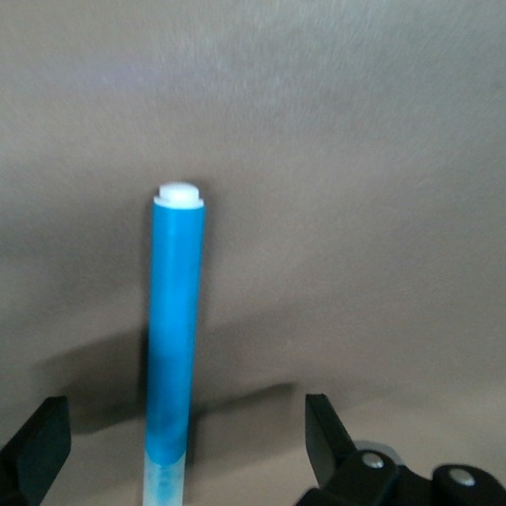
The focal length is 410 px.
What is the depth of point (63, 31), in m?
0.12
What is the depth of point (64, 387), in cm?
14.6
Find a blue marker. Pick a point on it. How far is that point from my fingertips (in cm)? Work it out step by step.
Where the fingertips would meet: pixel (187, 403), depth ≈ 16.4 cm
Blue marker: pixel (177, 205), depth ≈ 12.0 cm
Ahead = object depth - fingertip depth = 12.0 - 16.4 = -4.4 cm
Right of the fingertips ≈ 0.0 cm
Down from the fingertips ≈ -7.4 cm
Straight-line distance = √(ahead² + right² + down²) = √((-4.4)² + 0.0² + (-7.4)²) = 8.6 cm
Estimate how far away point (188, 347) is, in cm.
13.6
